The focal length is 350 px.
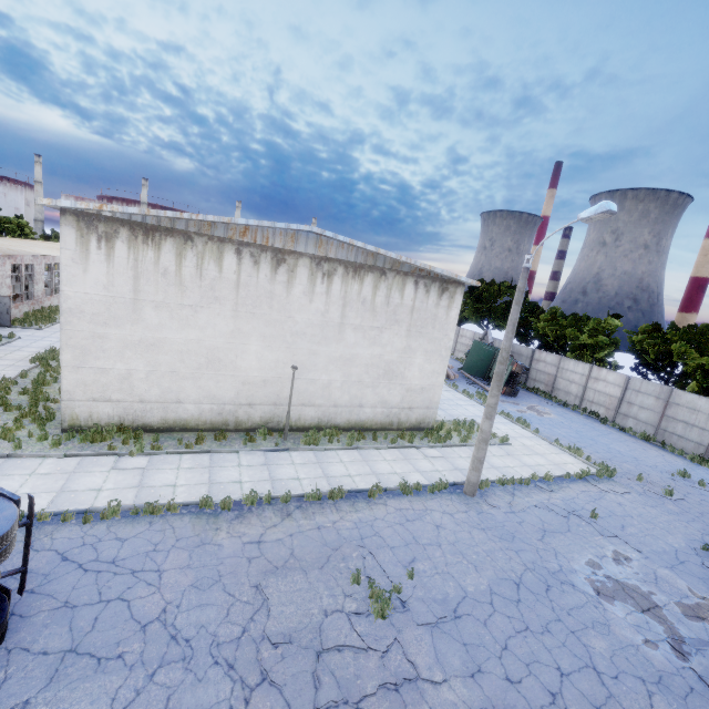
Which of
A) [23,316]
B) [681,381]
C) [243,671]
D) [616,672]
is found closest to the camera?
[243,671]

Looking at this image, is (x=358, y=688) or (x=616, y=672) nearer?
(x=358, y=688)

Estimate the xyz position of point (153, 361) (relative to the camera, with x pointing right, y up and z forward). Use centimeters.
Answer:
(-775, -28, 1366)

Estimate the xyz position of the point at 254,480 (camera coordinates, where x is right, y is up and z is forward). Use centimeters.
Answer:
(-346, -434, 1224)

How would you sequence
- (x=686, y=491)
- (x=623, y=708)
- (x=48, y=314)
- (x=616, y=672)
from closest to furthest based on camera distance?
1. (x=623, y=708)
2. (x=616, y=672)
3. (x=686, y=491)
4. (x=48, y=314)

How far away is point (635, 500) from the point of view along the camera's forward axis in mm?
15289

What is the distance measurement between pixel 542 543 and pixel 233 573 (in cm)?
946

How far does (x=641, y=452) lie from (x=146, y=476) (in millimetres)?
25980

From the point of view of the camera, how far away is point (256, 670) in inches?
256

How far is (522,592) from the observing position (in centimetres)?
932

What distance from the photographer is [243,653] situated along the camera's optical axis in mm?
6766

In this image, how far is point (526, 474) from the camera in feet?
52.4

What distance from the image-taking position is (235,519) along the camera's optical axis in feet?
33.6

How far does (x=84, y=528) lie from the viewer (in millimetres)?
9031

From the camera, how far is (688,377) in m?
25.8

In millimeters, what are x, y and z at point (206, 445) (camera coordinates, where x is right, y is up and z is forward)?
(-5821, -3597, 13953)

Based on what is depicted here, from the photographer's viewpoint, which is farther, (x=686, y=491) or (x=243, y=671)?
(x=686, y=491)

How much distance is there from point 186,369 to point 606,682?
15.0 m

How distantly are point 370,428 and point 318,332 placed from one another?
18.6ft

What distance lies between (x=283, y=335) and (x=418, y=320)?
21.5 feet

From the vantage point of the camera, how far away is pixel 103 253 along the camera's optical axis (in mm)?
12273

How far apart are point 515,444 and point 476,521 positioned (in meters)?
8.62

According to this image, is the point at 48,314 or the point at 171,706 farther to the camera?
the point at 48,314
